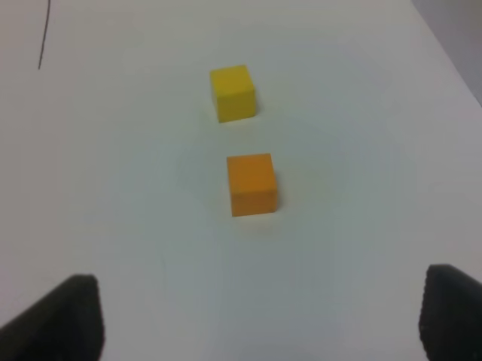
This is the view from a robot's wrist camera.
> Ignore everything else; how wide is the orange block at x=253, y=189? [centimeters] A rough figure will do.
4 cm
